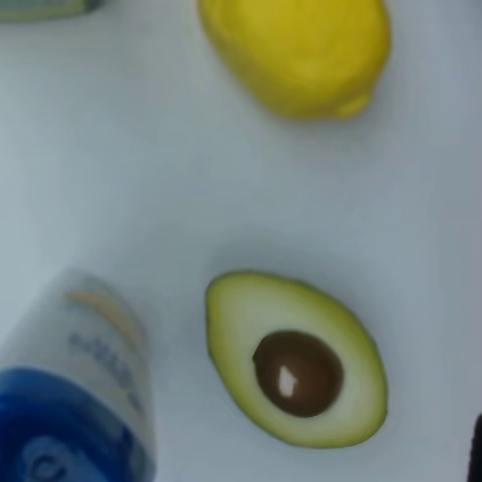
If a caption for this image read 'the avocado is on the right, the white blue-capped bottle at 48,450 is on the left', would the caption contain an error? no
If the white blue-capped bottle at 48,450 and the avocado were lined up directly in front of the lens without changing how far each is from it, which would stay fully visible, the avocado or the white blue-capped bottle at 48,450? the white blue-capped bottle
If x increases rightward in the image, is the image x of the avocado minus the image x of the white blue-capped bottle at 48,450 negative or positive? positive
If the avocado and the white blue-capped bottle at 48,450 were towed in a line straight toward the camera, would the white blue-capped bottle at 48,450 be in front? yes
